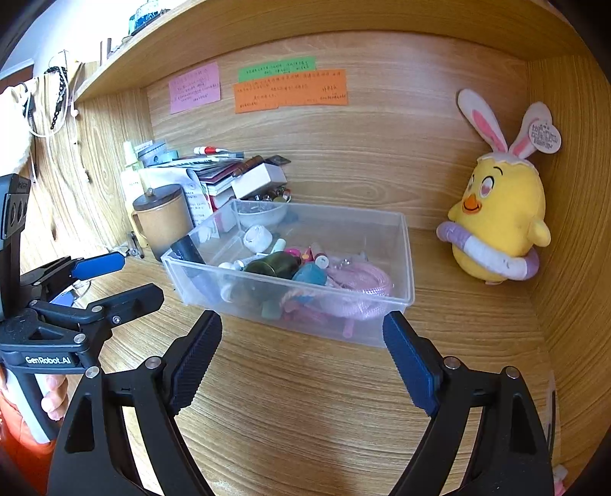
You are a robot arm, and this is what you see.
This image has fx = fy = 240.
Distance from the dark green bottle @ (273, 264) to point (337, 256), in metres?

0.138 m.

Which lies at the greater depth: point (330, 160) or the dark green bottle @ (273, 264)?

Point (330, 160).

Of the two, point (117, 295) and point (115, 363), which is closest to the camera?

Point (117, 295).

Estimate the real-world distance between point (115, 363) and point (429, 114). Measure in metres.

0.551 m.

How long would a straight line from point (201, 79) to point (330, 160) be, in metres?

0.316 m.

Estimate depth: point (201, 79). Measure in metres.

0.349 m.

